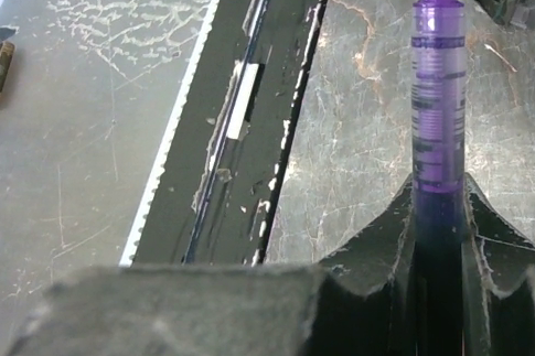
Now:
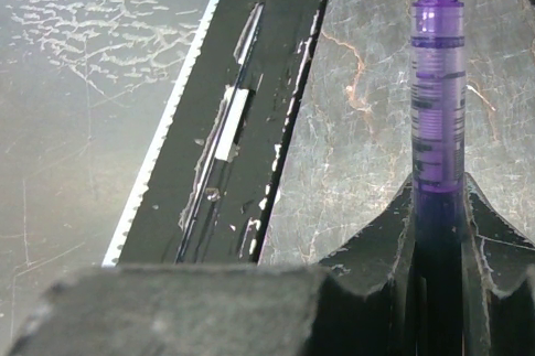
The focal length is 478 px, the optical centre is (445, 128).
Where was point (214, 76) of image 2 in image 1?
[225, 51]
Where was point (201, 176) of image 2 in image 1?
[213, 157]
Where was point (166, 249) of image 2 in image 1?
[180, 232]
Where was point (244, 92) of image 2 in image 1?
[254, 66]
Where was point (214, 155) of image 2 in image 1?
[225, 134]
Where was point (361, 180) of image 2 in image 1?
[370, 155]
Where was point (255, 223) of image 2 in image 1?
[264, 204]
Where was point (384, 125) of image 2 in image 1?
[394, 94]
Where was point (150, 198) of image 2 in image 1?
[167, 181]
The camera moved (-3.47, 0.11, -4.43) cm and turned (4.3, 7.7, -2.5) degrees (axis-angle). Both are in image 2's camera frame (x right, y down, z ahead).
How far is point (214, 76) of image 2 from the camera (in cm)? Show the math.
Match in image 1: (225, 51)
Lens distortion: small
Without the rotation = (225, 51) rotated by (-4.3, -7.7, 2.5) degrees = (148, 72)
Disparity in x = 148 − 214 = -66 px
Pixels from centre = 148 − 445 = -297 px
Depth = (focal length × move right − pixels from centre × move ahead) / disparity = (478 × (-3.47) − (-297) × (-4.43)) / (-66) = (-1658.66 − 1315.71) / (-66) = -2974.37 / (-66) = 45.1 cm
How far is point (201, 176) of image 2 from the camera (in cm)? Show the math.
Match in image 1: (213, 157)
Lens distortion: small
Without the rotation = (213, 157) rotated by (-4.3, -7.7, 2.5) degrees = (124, 185)
Disparity in x = 124 − 201 = -77 px
Pixels from centre = 124 − 445 = -321 px
Depth = (focal length × move right − pixels from centre × move ahead) / disparity = (478 × (-3.47) − (-321) × (-4.43)) / (-77) = (-1658.66 − 1422.03) / (-77) = -3080.69 / (-77) = 40.0 cm
